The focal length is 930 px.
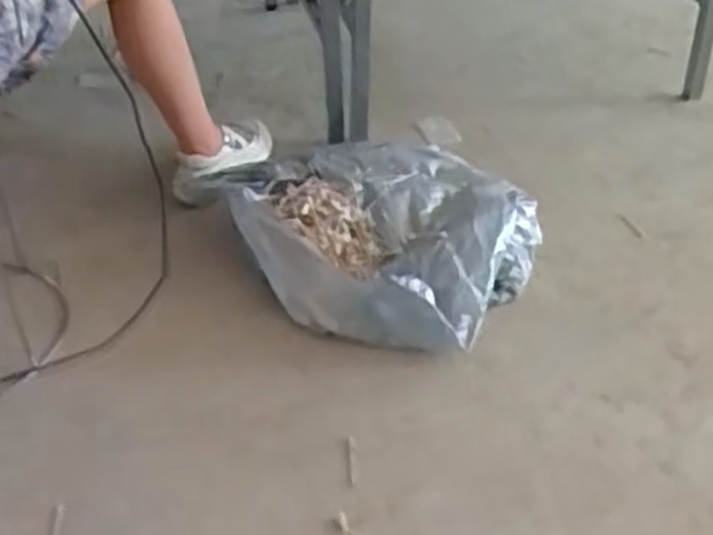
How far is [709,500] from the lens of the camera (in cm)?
117.0

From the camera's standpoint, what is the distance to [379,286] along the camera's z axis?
4.530 ft

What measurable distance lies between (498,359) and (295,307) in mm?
324

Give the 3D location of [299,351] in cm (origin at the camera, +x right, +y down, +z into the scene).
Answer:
(-8.7, 12.8, 143.2)

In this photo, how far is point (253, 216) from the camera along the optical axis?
1.486m

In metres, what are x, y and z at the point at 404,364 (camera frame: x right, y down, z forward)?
(0.071, 0.142, 1.376)

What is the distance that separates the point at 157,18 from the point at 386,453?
2.349 ft

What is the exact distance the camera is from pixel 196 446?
1.300 m

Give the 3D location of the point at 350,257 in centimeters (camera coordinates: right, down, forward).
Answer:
(-1.0, -1.5, 146.2)

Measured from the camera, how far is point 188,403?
1361 millimetres

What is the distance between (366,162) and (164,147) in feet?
1.202

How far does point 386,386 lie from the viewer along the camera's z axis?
1.363 m

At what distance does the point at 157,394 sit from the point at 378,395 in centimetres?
32.0

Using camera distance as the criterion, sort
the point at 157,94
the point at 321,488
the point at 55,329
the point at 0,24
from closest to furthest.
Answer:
the point at 0,24
the point at 321,488
the point at 55,329
the point at 157,94

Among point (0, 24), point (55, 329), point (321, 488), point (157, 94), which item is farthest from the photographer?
point (157, 94)

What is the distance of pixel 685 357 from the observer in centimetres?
142.8

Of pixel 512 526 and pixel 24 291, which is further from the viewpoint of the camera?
pixel 24 291

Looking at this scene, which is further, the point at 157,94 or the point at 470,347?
the point at 157,94

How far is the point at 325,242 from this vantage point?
1450 mm

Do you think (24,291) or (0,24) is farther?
(24,291)

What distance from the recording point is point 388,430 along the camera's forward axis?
130.9cm

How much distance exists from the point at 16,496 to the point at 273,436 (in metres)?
0.334

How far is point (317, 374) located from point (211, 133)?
0.466m
